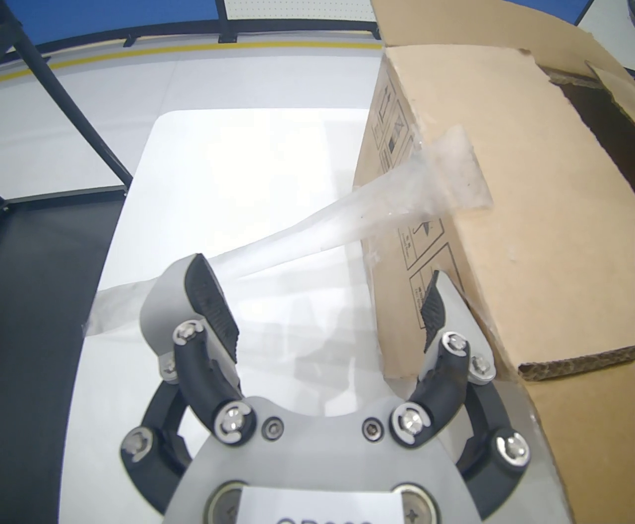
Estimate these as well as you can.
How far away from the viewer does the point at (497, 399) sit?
The point at (497, 399) sits 7.4 cm from the camera.
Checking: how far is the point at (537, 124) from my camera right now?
The point at (537, 124) appears at a camera distance of 13.8 cm.
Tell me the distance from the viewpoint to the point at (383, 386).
From the viewpoint of this photo, the point at (383, 386) is 22.0 cm away.
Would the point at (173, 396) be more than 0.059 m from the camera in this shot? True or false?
true
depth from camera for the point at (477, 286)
The point at (477, 286) sits 9.7 cm from the camera.
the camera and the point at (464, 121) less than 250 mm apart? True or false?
true
